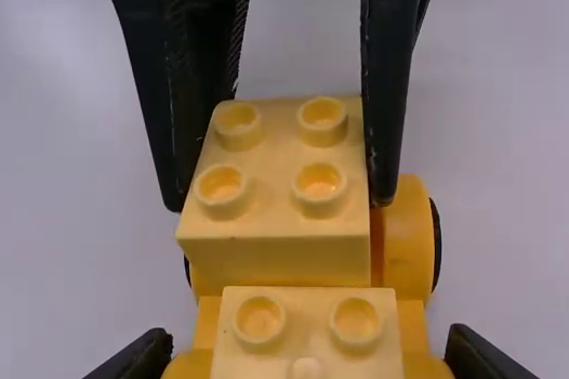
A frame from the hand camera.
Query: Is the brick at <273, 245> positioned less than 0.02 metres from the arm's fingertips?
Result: nope
